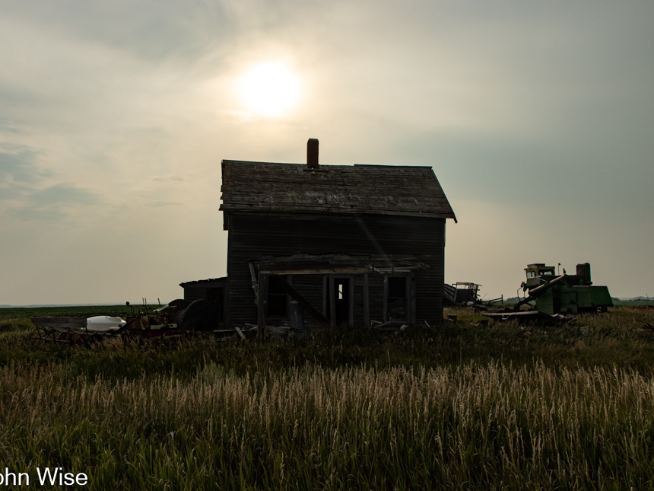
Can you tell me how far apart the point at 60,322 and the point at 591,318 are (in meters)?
21.8

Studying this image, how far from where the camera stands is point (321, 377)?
256 inches

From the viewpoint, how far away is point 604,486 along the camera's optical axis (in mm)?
3365

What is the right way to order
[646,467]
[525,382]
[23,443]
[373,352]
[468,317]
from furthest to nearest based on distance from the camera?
[468,317], [373,352], [525,382], [23,443], [646,467]

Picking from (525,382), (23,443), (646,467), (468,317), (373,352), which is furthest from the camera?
(468,317)

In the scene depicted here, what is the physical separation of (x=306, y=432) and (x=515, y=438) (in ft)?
5.80

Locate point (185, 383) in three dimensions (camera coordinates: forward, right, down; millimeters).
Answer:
(7145, -2109, 2045)

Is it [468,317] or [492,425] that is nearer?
[492,425]

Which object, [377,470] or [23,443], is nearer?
[377,470]

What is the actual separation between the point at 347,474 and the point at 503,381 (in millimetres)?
2762

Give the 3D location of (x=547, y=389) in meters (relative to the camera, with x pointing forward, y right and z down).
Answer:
(6.06, 2.74, 1.78)

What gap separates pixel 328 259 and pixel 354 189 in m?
4.55

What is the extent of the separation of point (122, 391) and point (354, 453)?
3862mm

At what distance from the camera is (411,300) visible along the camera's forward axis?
16.9m

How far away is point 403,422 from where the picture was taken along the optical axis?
4303 millimetres

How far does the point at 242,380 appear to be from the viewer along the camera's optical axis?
6.00m

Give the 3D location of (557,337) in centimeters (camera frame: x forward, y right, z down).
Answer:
(1413, 666, 266)

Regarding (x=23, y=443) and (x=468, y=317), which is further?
(x=468, y=317)

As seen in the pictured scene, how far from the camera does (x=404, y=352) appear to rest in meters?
10.6

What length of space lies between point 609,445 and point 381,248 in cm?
1420

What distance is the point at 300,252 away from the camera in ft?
57.1

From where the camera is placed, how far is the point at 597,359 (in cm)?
962

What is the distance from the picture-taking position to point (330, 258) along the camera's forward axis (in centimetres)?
1554
